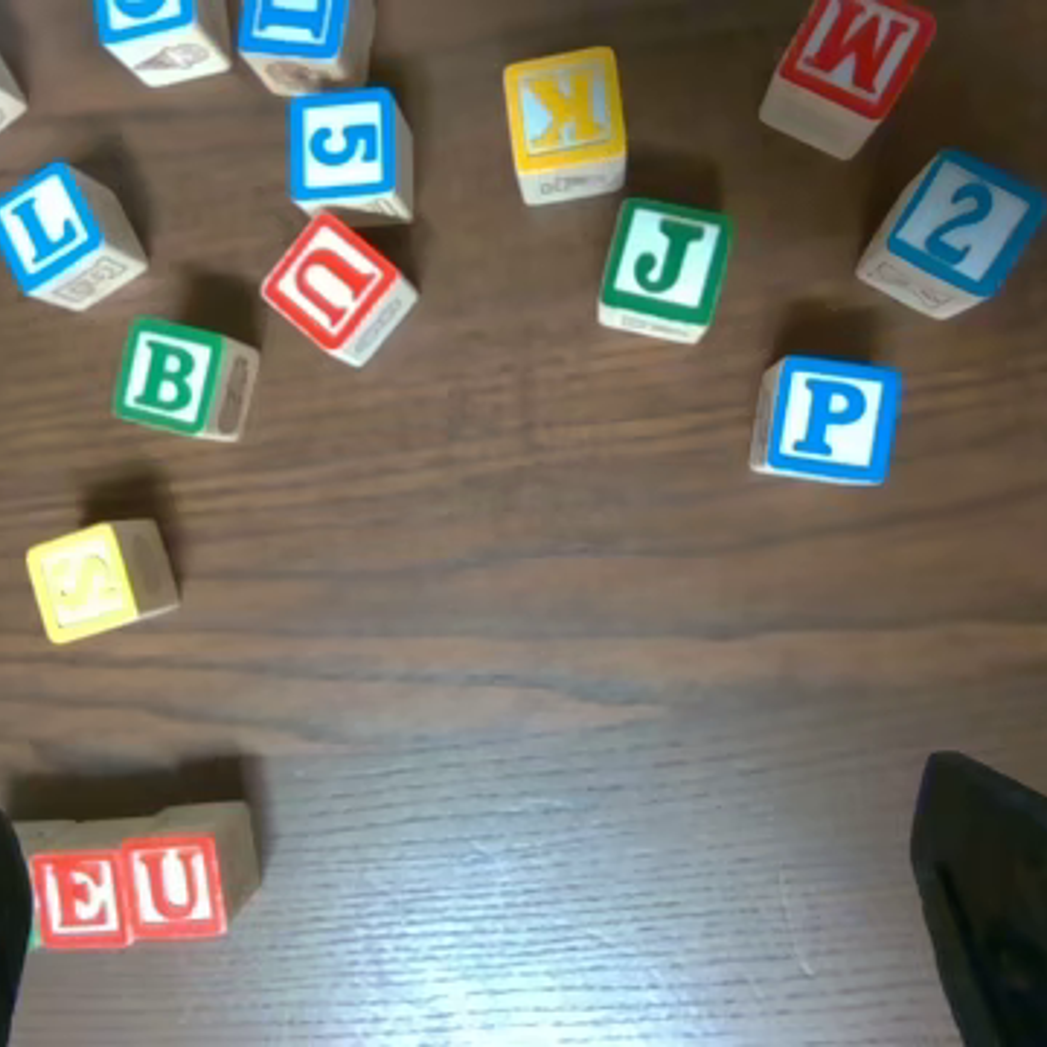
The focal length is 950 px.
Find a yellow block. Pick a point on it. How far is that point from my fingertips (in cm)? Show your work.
Where the fingertips would meet: pixel (437, 865), depth: about 9.5 cm
Yellow block: pixel (559, 88), depth: about 25.3 cm
Ahead = object depth - fingertip depth = 25.3 - 9.5 = 15.8 cm
Right of the fingertips: about 3.3 cm
Down from the fingertips: about -15.0 cm
Total distance = sqrt(ahead^2 + right^2 + down^2) = sqrt(15.8^2 + 3.3^2 + (-15.0)^2) = 22.0 cm
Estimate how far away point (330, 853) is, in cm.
30.1
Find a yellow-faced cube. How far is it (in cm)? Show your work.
Location: (103, 577)
Opposite edges: (38, 599), (168, 555)
Size in pixels = sqrt((168 - 38)^2 + (599 - 555)^2) = 137 px
Actual size: about 4.0 cm
Depth = focal length * actual size / size in pixels = 950 * 4.0 / 137 = 27.7 cm
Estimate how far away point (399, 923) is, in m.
0.30
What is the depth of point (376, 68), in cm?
29.1
